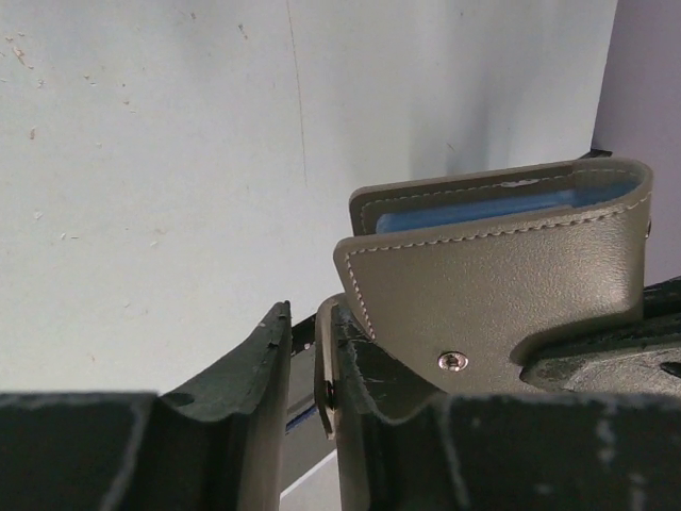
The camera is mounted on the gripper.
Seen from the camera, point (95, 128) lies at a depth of 0.189 m.
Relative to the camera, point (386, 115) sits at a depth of 0.309 m.
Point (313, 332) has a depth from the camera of 0.329 m.
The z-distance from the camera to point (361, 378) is 0.087 m.
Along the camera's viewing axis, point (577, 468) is 0.032 m out.
